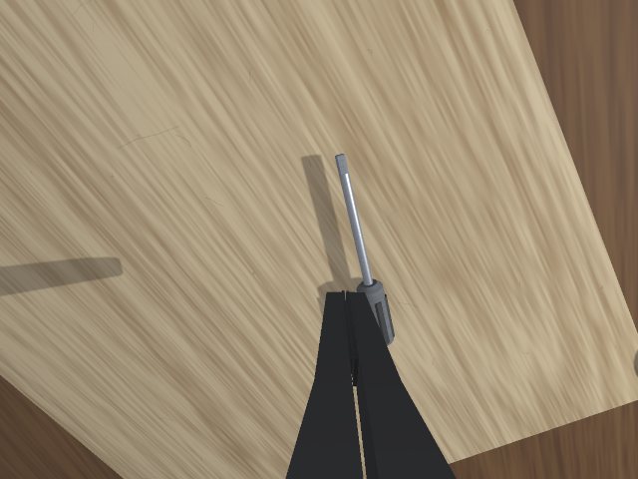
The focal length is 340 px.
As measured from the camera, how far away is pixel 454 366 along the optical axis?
0.24m

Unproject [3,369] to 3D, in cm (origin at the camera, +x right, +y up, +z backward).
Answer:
(-24.5, -10.1, -26.3)

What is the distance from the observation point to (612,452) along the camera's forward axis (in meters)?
0.26

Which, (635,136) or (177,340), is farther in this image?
(177,340)

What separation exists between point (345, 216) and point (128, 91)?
5.33 inches

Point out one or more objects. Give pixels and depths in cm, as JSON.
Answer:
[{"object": "screwdriver", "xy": [368, 283], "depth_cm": 20.3}]

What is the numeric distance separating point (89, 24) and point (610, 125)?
26.9 cm

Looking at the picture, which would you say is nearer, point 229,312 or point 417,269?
point 417,269

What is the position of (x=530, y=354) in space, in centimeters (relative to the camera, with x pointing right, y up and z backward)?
(14.3, -7.8, -22.9)

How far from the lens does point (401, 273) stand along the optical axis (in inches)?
8.33

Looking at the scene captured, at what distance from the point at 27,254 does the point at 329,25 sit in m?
0.23

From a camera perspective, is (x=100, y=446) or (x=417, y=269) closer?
(x=417, y=269)

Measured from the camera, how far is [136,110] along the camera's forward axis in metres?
0.18

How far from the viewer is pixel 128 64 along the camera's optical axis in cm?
17.6

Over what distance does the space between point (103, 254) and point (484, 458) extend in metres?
0.32

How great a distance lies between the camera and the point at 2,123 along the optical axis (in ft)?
0.63

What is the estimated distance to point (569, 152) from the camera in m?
0.18

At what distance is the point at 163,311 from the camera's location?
0.765ft
